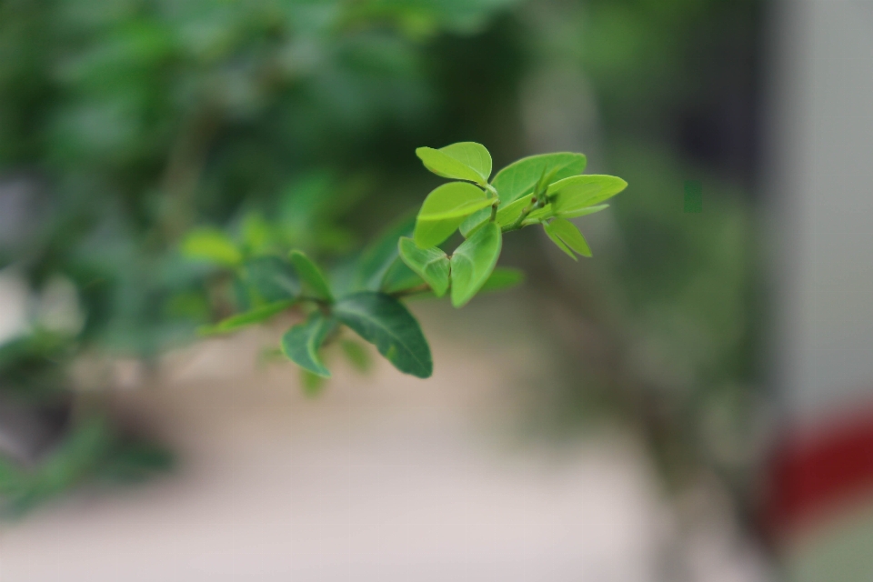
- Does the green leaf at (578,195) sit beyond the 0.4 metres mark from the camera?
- No.
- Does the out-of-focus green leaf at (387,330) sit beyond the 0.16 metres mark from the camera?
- Yes.
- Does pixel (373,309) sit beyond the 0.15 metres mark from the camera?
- Yes.
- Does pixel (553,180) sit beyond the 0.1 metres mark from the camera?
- Yes.
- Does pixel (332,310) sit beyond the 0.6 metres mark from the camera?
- No.
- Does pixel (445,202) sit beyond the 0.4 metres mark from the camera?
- No.
